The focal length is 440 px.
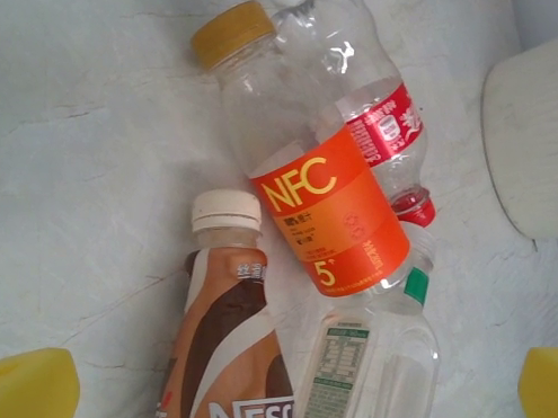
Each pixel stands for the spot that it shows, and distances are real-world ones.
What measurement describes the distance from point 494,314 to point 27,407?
437 millimetres

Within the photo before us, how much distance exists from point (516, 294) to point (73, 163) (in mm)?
458

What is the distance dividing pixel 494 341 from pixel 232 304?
1.119 feet

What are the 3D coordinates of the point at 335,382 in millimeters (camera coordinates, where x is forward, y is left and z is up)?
(224, -29, -88)

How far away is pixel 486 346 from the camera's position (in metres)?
0.407

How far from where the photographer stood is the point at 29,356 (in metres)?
0.086

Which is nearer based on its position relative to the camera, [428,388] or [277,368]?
[277,368]

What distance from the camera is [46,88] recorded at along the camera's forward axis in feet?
0.597

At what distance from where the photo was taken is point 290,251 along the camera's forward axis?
10.20 inches

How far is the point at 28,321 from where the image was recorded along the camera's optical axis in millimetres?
168

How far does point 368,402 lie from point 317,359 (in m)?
0.037

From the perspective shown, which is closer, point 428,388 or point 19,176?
point 19,176

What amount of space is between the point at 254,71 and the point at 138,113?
0.190 ft

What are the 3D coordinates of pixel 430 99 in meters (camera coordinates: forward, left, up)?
(0.394, -0.137, 0.099)

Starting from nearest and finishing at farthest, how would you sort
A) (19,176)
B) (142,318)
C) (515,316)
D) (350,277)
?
(19,176) → (142,318) → (350,277) → (515,316)

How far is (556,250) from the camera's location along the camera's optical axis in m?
0.577

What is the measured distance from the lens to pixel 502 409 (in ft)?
1.359

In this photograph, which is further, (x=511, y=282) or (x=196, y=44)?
(x=511, y=282)

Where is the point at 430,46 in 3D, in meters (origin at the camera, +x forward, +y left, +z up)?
(0.407, -0.142, 0.152)

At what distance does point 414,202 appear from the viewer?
280mm

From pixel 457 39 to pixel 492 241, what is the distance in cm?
21.2

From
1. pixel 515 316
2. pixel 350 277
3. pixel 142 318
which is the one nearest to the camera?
pixel 142 318

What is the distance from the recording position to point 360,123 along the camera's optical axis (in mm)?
240
